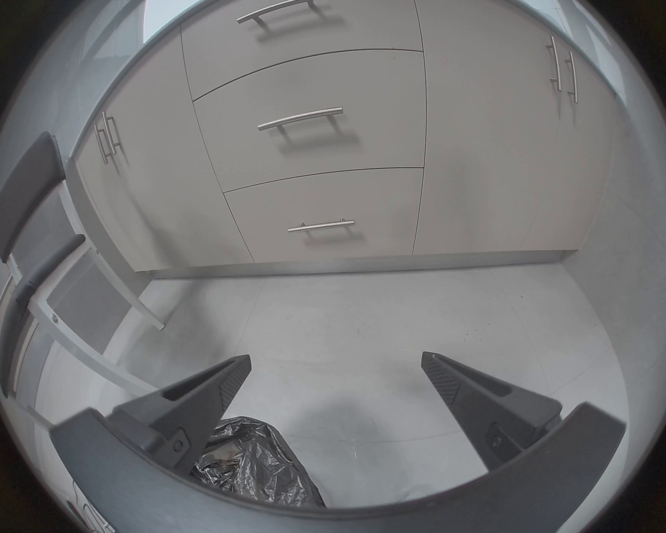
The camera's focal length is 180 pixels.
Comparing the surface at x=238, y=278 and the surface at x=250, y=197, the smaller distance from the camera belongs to the surface at x=250, y=197.
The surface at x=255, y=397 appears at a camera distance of 332 mm.
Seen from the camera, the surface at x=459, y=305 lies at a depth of 439 mm.
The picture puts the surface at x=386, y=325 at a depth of 437 mm.
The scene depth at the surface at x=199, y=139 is 289 mm.
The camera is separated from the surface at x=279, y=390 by 345 mm.
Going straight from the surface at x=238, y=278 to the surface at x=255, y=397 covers 456 mm.
